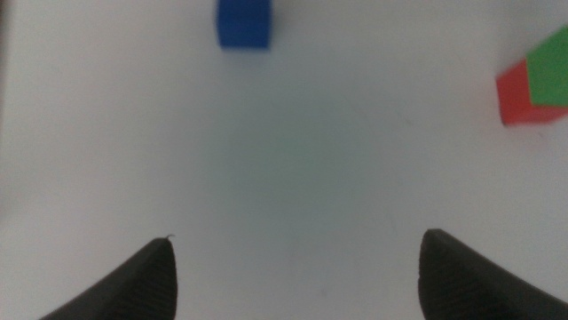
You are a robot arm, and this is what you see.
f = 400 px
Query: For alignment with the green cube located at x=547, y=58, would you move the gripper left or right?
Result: right
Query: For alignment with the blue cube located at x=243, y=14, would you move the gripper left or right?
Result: left
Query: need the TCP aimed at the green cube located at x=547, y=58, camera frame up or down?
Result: up
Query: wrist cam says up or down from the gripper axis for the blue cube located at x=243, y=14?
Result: up
